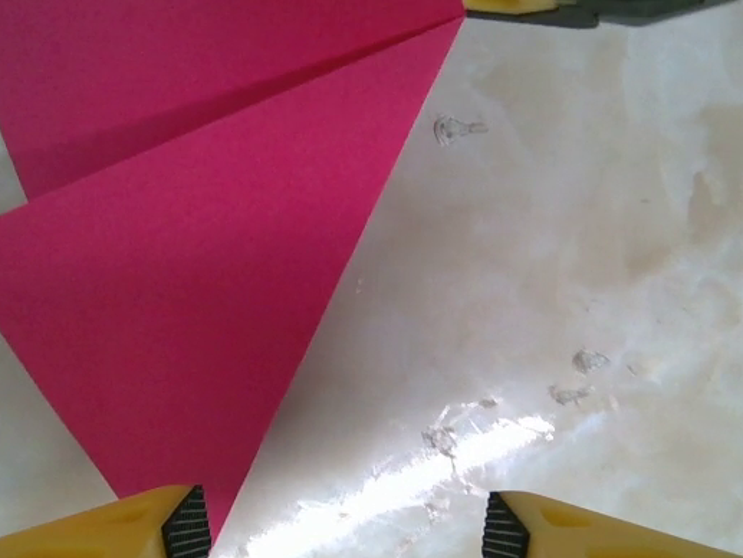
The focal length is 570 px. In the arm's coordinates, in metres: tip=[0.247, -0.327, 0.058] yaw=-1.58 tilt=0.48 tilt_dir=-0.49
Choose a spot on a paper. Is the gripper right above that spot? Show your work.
Paper: pixel (158, 291)
Spot straight below the gripper: (302, 443)
Gap right in the picture ≈ -0.033 m
Gap up in the picture ≈ 0.038 m
Picture right, in the arm's axes = (cos(yaw), sin(yaw)) = (cos(-1.58), sin(-1.58)) = (-0.009, -1.000)
Picture up, in the arm's axes = (-sin(yaw), cos(yaw)) = (1.000, -0.009)
Move = gap right · picture right + gap up · picture up = -0.033 · (-0.009, -1.000) + 0.038 · (1.000, -0.009) = (0.038, 0.033) m
Target = tip + move = (0.247, -0.327) + (0.038, 0.033) = (0.285, -0.294) m
Length of the move = √(0.038² + 0.033²) = 0.050 m
Lined up (within 0.02 m)? 0.050 ≥ 0.02, so no
